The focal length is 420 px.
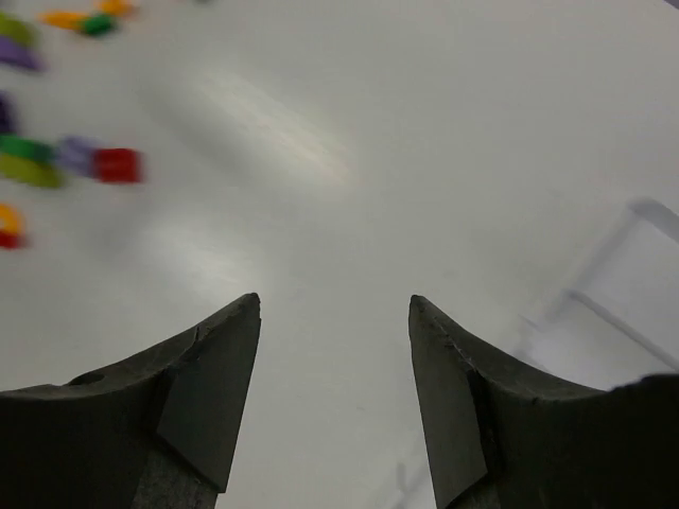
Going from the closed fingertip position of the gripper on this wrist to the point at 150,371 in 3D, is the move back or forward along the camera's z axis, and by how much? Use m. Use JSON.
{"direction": "back", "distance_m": 0.069}

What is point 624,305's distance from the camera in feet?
1.17

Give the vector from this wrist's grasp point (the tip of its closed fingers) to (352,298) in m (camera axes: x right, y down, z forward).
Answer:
(0.010, 0.025, 0.241)

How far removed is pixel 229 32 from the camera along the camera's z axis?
405 mm

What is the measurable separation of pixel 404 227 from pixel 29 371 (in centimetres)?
42.1

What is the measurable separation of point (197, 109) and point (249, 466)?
35.4 cm

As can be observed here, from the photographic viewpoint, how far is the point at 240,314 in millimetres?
123

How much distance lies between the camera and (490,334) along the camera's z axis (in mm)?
374

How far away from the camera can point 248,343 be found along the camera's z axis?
13.3 centimetres

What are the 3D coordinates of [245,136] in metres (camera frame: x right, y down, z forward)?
(-0.099, -0.113, 0.403)

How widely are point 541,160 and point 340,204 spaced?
0.605 ft

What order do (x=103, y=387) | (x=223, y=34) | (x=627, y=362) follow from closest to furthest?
(x=103, y=387) → (x=627, y=362) → (x=223, y=34)

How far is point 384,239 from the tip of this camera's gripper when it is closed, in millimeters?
242

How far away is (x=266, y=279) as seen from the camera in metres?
0.40

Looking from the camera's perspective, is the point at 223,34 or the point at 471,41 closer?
the point at 471,41

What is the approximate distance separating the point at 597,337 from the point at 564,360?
0.03 metres

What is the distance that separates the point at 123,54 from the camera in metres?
0.42

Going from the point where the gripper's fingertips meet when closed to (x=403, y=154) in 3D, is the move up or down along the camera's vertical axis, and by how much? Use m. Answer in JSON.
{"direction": "up", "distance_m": 0.109}

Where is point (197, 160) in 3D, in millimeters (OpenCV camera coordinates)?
(-148, -91, 410)

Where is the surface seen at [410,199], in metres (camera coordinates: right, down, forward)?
(0.057, -0.048, 0.383)

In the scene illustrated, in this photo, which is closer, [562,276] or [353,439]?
[562,276]

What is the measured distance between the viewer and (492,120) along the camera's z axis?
373 mm

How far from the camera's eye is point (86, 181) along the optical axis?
16.77 inches

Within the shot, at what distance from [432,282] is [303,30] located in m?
0.27

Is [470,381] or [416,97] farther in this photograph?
[416,97]

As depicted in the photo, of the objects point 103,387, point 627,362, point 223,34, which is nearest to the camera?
point 103,387

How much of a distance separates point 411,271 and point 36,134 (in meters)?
0.41
